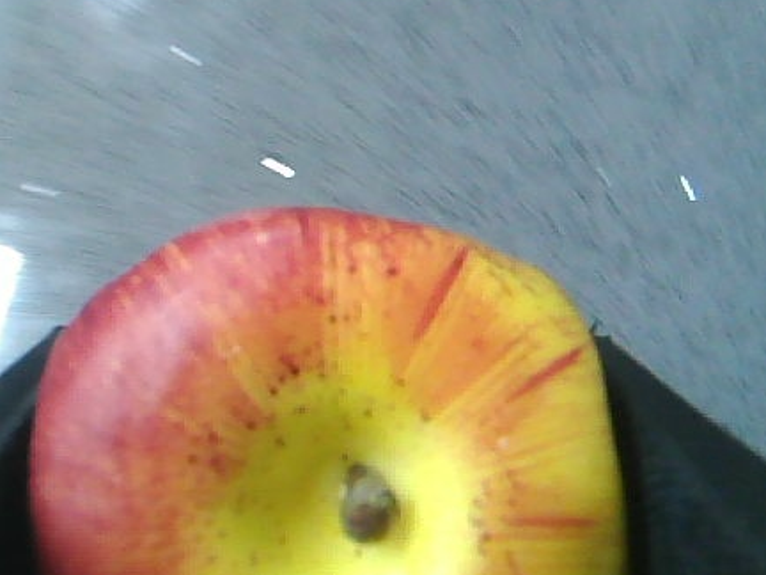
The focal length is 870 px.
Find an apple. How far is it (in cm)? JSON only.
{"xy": [321, 417], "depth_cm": 8.8}
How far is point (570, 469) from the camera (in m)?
0.086
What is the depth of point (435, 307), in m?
0.090
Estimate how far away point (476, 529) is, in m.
0.084
